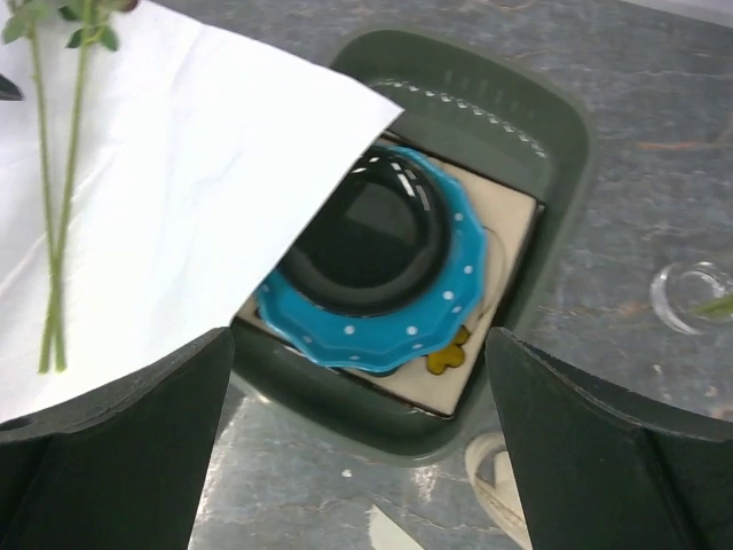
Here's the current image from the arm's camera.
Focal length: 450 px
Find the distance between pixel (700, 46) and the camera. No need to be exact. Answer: 18 inches
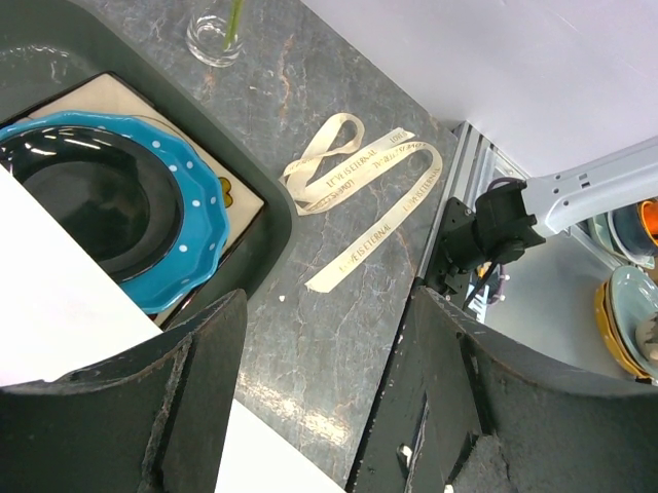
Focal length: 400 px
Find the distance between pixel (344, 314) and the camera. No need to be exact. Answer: 19 inches
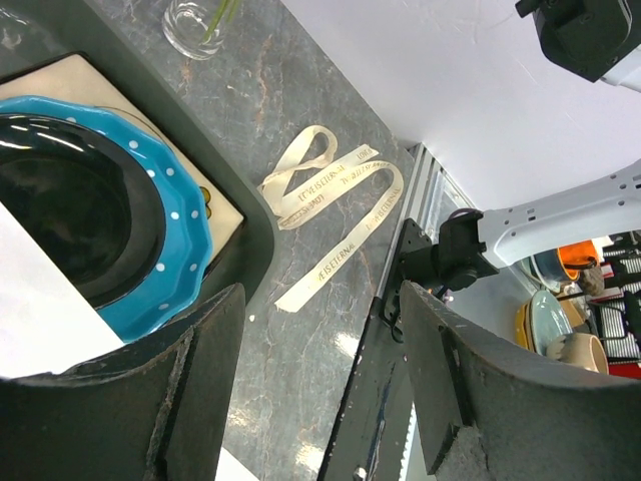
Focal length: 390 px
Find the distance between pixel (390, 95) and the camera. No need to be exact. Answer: 29 inches
